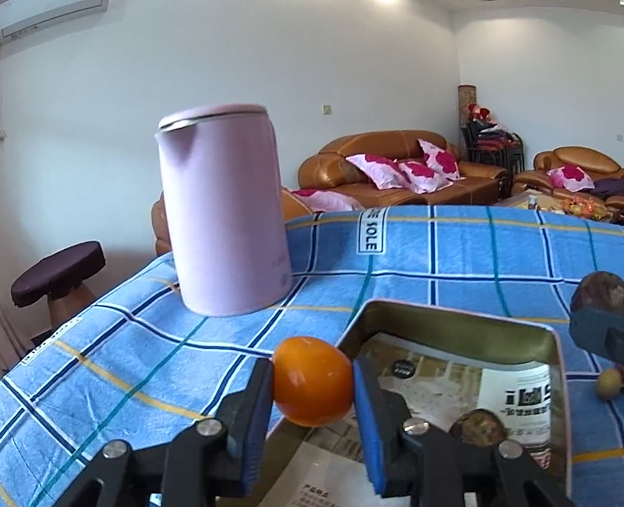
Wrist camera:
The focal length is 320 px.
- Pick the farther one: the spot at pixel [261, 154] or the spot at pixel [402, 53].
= spot at pixel [402, 53]
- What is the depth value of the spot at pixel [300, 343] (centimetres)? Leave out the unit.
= 12.0
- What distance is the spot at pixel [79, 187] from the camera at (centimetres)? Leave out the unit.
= 156.6
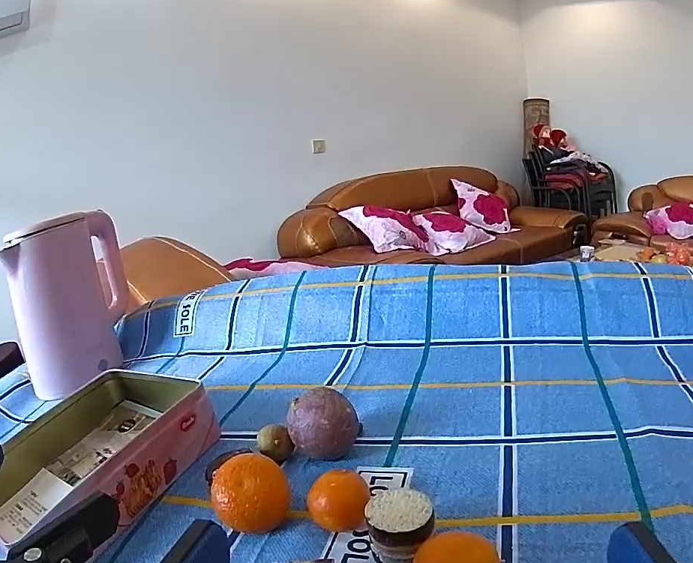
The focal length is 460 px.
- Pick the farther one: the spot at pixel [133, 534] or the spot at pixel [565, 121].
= spot at pixel [565, 121]
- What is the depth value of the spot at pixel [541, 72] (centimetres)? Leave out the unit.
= 403.7
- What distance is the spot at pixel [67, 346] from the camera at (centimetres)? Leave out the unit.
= 49.2
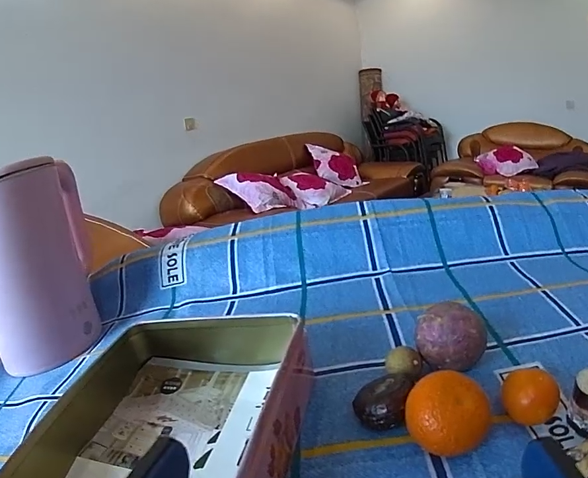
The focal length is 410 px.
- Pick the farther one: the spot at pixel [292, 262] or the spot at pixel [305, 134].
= spot at pixel [305, 134]
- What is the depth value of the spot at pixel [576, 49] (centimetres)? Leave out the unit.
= 304.4
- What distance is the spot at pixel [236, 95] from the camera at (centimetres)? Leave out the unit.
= 306.9
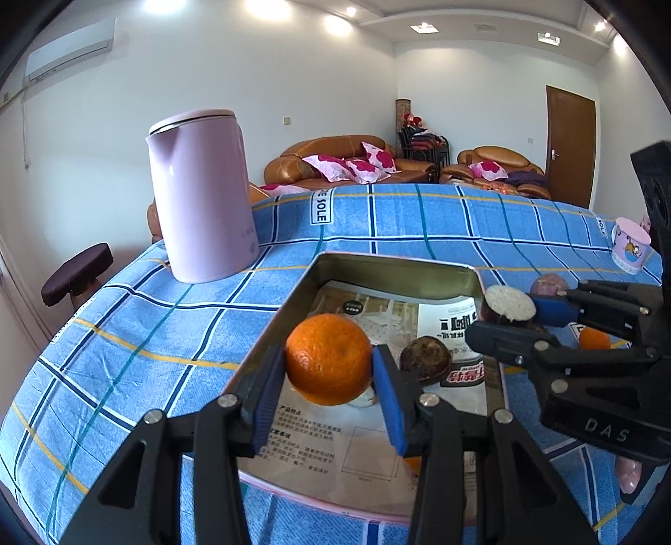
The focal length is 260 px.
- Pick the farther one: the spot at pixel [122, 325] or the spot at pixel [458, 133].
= spot at pixel [458, 133]
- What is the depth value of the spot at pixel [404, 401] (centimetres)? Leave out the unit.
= 7.8
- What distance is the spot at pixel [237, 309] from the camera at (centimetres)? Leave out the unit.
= 25.3
